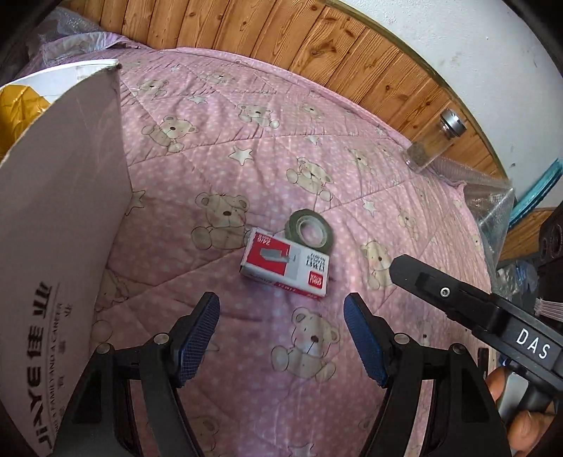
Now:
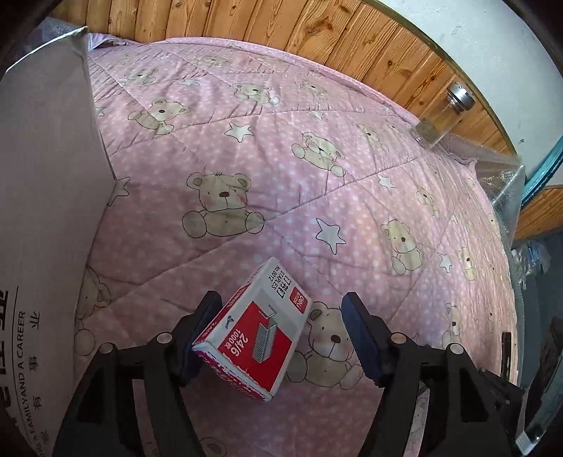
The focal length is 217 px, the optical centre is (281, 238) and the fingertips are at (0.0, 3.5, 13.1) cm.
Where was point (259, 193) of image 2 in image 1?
[256, 214]
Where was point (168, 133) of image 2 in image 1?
[178, 152]
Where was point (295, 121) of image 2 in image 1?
[292, 146]
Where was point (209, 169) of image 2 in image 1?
[214, 190]
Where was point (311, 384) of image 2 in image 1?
[292, 375]
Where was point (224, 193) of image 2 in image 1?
[227, 212]
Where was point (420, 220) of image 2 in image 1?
[399, 241]
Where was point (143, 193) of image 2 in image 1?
[158, 207]
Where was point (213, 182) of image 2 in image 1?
[218, 202]
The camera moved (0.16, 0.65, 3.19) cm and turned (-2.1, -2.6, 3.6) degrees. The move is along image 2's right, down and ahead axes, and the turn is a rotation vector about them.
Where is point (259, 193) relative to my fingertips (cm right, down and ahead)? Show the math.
Same point in image 1: (256, 214)
Lens distortion: small
Corrected for the turn = (256, 214) rotated by (2.1, 2.6, -3.6) degrees = (264, 207)
Parallax in y = 207 − 193 = 14 px
Pixels from centre = 207 − 238 = -31 px
Depth = (focal length × move down − pixels from centre × move ahead) / parallax = (217 × 0.65 − (-31) × 3.19) / 14 = (141.05 − (-98.89)) / 14 = 239.94 / 14 = 17.1 cm
Right of the camera = (x − centre x) × depth / focal length = (259 − 281) × 17.1 / 217 = -1.7 cm
Down from the camera = (y − centre y) × depth / focal length = (193 − 238) × 17.1 / 217 = -3.5 cm
From the fingertips = (right, down, depth) − fingertips = (-1.7, -3.5, 17.1) − (0.0, 3.5, 13.1) = (-1.7, -7.0, 4.0) cm
Between the fingers? no
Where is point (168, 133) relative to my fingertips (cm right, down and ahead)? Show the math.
Same point in image 1: (178, 152)
Lens distortion: too large to triangulate
Estimated depth ≈ 16.1 cm
Right of the camera ≈ -10.3 cm
Down from the camera ≈ -9.6 cm
From the fingertips = (right, down, depth) − fingertips = (-10.3, -9.6, 16.1) − (0.0, 3.5, 13.1) = (-10.3, -13.1, 3.0) cm
Between the fingers? no
